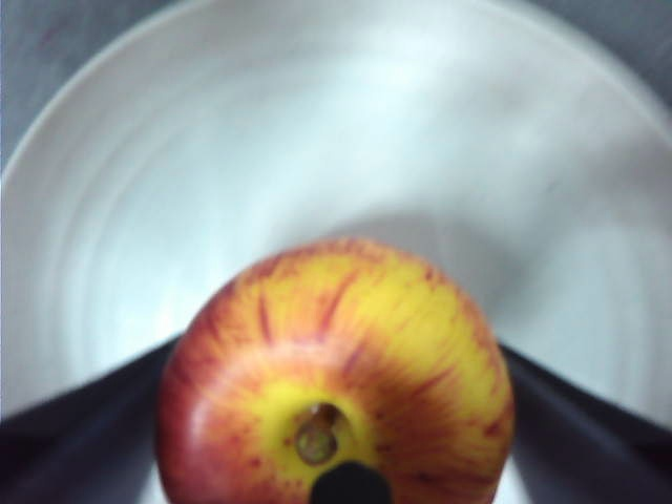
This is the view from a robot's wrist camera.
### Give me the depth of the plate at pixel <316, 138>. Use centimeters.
14.0 centimeters.

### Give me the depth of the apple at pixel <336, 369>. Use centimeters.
7.5 centimeters.

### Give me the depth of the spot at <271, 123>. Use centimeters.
14.0 centimeters.

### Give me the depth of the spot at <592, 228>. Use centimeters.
13.6 centimeters.

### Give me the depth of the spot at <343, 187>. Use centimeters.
14.1 centimeters.

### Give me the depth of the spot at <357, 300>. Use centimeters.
7.7 centimeters.

